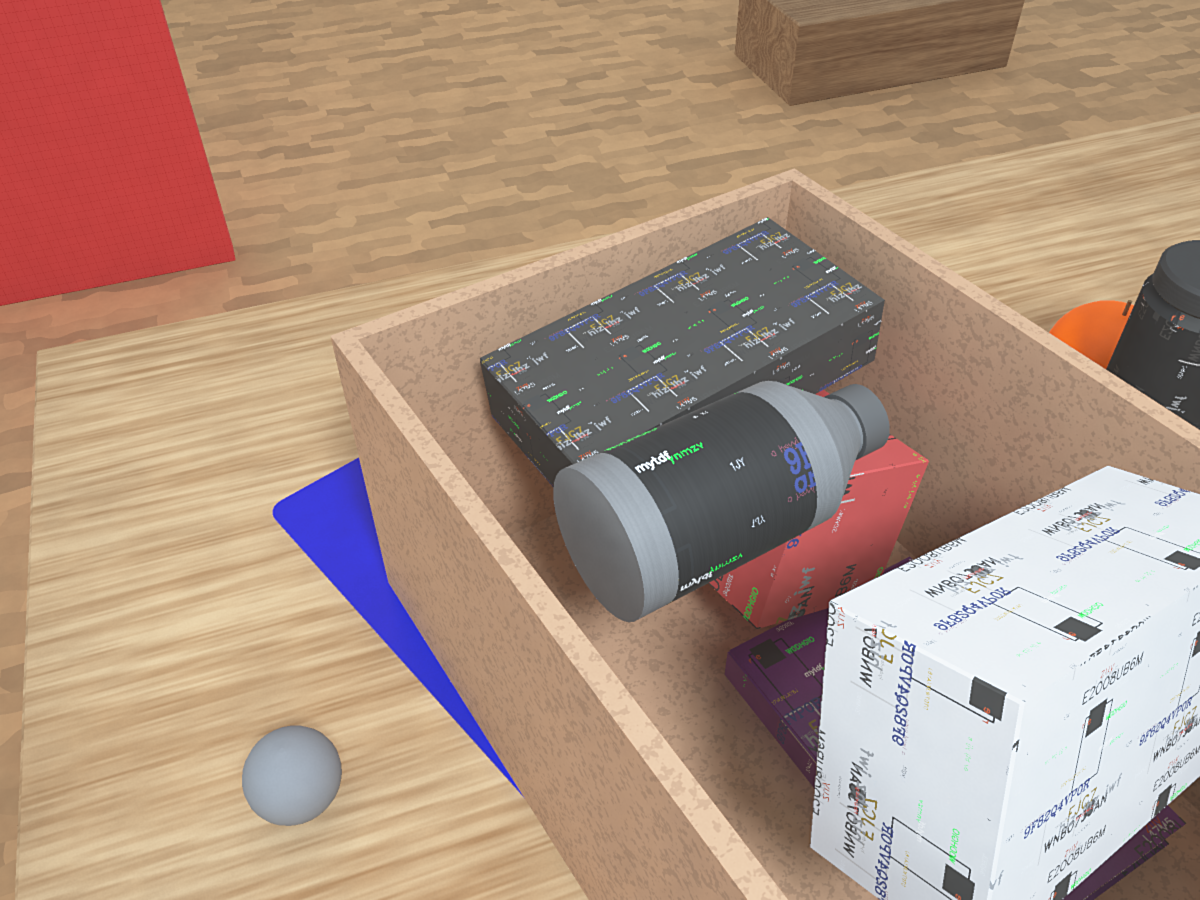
Query: From where the camera is, is the ball seen at (x=291, y=775) the more distant one compared to the bottle seen at (x=711, y=490)?
Result: Yes
Query: What depth does the camera see the box seen at (x=682, y=345) at?
Result: 47.0 cm
Query: Where along the depth axis is the surface at (x=929, y=507), counting from the camera?
Result: 54.6 cm
Query: Tell me which of the surface at (x=1177, y=329) and the surface at (x=1038, y=5) sits nearer to the lens.
Result: The surface at (x=1177, y=329)
Query: depth from camera for the surface at (x=781, y=494)
Result: 38.7 cm
Query: Checking: how far is the surface at (x=828, y=15) from my camera right now?
Result: 264.0 cm
Query: Which is closer to the camera if you compare the surface at (x=940, y=625) and the surface at (x=856, y=886)?
Result: The surface at (x=940, y=625)
